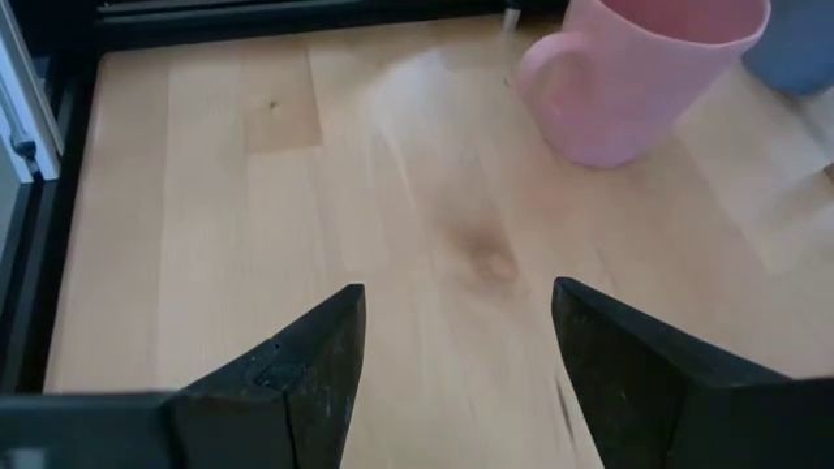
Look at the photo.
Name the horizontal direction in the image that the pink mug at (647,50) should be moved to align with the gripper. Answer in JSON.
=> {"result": "left"}
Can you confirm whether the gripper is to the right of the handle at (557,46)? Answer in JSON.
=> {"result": false}
